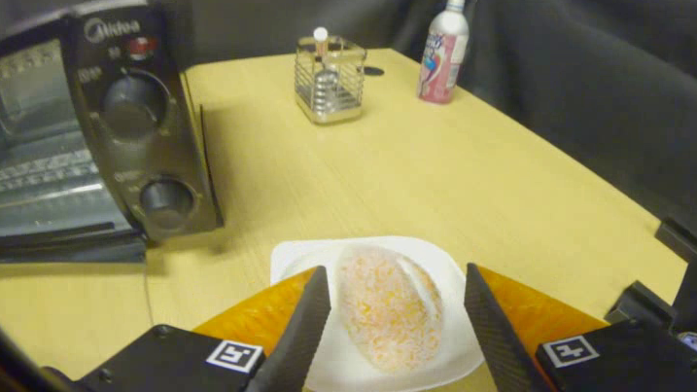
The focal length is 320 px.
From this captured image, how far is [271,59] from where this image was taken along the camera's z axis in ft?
1.883

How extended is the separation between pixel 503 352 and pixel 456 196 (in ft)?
0.787

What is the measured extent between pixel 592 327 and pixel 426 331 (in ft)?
0.352

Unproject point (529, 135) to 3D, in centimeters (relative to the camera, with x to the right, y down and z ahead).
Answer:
(26.0, -9.4, 39.9)

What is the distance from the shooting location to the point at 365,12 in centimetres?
59.2

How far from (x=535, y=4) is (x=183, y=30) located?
0.807 m

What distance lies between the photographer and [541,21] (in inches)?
21.72

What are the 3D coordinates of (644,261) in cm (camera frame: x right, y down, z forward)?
(31.3, 10.3, 23.0)

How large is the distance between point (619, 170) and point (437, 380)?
2.361 ft

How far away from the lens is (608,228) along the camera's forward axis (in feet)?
0.887

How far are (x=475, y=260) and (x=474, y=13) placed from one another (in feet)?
2.688

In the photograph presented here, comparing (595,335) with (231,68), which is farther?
(231,68)

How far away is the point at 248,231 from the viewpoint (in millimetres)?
265

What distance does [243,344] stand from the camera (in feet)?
0.271

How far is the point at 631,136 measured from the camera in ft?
1.606

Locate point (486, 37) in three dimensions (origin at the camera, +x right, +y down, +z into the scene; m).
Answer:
(0.371, -0.494, 0.710)

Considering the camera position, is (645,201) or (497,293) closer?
(497,293)

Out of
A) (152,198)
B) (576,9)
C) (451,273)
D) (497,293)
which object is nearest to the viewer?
(497,293)

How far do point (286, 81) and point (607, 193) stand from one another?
1.714ft

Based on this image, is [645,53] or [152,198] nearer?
[152,198]

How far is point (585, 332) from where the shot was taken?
0.072 meters

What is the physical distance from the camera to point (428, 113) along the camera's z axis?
42.5cm

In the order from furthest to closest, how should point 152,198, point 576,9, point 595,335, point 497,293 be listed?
point 576,9 > point 152,198 > point 497,293 > point 595,335
